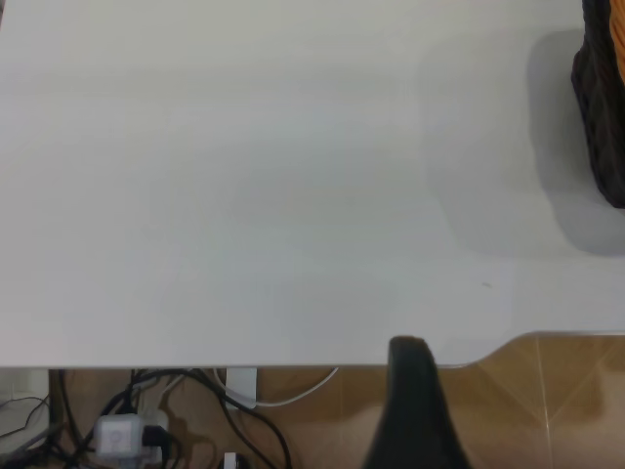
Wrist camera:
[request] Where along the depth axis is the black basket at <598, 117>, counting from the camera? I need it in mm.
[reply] 447 millimetres
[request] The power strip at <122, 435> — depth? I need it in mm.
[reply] 1010 millimetres
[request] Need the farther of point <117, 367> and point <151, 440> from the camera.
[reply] point <151, 440>
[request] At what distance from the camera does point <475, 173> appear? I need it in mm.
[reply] 493 millimetres
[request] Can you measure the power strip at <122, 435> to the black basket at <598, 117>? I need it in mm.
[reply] 881 millimetres
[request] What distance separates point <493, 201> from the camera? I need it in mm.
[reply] 485 millimetres
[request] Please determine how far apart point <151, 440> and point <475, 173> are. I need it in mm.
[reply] 824 millimetres
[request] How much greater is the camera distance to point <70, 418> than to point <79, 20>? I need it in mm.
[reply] 579 millimetres
